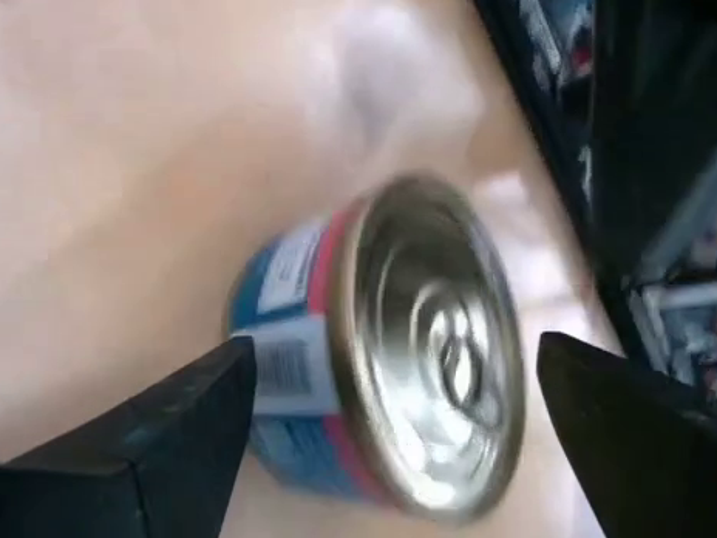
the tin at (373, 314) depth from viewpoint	11.0 centimetres.
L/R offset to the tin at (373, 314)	Left by 0.4 centimetres.
